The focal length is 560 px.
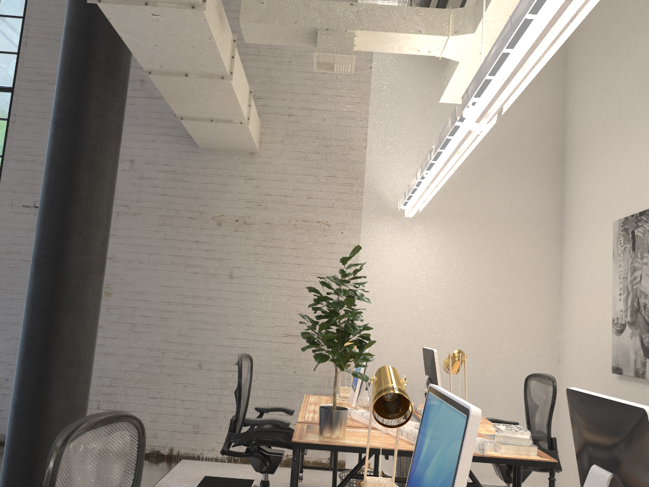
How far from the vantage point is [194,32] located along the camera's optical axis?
3315mm

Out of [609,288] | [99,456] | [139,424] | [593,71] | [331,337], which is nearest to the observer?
[99,456]

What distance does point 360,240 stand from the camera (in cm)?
553

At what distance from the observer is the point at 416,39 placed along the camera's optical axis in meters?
3.40

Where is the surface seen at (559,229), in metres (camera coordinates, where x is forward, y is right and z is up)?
(5.54, 2.32, 0.23)

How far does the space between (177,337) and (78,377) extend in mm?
1366

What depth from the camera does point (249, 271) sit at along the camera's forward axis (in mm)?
5491

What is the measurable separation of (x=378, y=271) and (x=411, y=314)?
0.52m

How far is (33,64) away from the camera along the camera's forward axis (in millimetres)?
5762

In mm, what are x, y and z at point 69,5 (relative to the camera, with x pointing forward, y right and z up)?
(4387, -1991, 1925)

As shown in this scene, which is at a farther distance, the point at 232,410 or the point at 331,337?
the point at 232,410

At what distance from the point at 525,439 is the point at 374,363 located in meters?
2.45

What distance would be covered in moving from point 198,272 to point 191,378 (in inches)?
39.9

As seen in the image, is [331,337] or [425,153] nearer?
[331,337]

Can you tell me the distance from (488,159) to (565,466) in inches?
117

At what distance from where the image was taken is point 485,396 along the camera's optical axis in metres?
5.34

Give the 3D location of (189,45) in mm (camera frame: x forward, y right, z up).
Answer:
(3480, -834, 1280)

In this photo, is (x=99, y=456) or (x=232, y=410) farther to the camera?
(x=232, y=410)

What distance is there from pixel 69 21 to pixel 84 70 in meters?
0.44

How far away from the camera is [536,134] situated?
18.6 feet

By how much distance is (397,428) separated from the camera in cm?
194

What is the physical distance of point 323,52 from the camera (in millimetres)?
3338

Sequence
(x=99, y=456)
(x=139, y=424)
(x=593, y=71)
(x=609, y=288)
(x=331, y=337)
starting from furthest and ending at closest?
1. (x=593, y=71)
2. (x=609, y=288)
3. (x=331, y=337)
4. (x=139, y=424)
5. (x=99, y=456)
